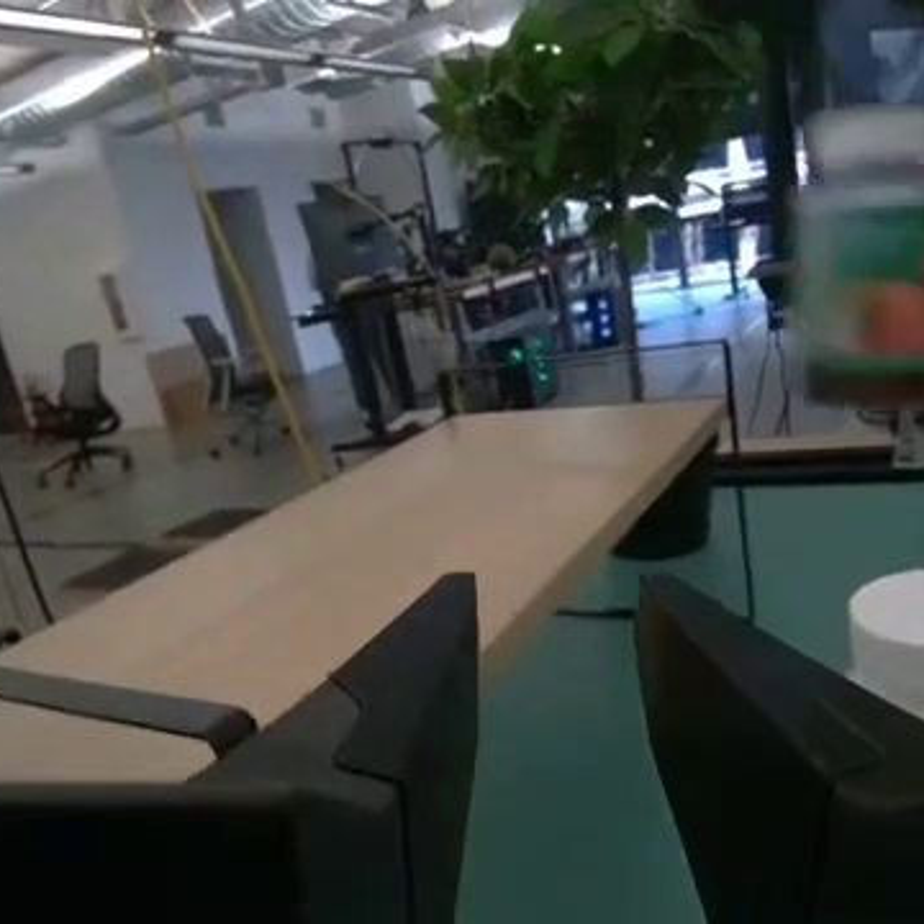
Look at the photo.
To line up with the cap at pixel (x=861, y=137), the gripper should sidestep right.
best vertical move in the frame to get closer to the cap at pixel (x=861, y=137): up
